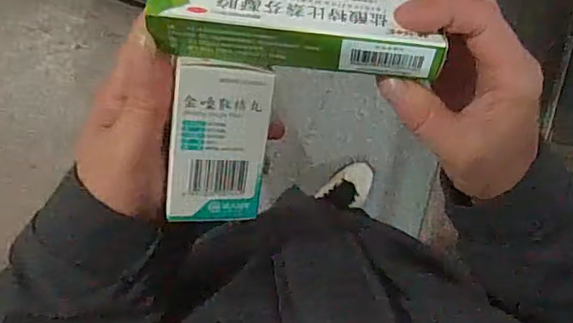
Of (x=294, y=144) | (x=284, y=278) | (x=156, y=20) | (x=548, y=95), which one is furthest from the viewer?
(x=548, y=95)

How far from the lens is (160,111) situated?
27.1 centimetres

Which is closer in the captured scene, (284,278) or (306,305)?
(306,305)

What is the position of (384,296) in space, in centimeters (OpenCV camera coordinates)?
(5.2, 7.2, 27.8)

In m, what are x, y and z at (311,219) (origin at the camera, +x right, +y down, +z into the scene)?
(0.020, 0.044, 0.407)

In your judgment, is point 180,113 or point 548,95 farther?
point 548,95

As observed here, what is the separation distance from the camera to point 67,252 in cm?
29.0

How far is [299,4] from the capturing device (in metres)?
0.254

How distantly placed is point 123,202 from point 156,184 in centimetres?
1.7

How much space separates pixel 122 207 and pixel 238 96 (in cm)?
7.9

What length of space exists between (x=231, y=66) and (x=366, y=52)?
0.215ft

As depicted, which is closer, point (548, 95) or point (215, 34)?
point (215, 34)

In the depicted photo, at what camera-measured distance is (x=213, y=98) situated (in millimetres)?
265

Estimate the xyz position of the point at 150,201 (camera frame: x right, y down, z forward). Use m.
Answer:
(-0.066, 0.019, 0.284)

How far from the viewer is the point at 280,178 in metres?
0.430

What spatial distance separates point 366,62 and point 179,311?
0.167 meters

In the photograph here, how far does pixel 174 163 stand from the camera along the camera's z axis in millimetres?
277

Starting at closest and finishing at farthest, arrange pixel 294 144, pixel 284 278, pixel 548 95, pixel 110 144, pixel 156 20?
1. pixel 156 20
2. pixel 110 144
3. pixel 284 278
4. pixel 294 144
5. pixel 548 95

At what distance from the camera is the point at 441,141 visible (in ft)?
0.865

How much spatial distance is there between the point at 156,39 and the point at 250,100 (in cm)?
5.1

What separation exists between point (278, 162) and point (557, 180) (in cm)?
90.6

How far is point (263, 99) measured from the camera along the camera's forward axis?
0.888 ft

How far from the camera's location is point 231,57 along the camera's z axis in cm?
26.1
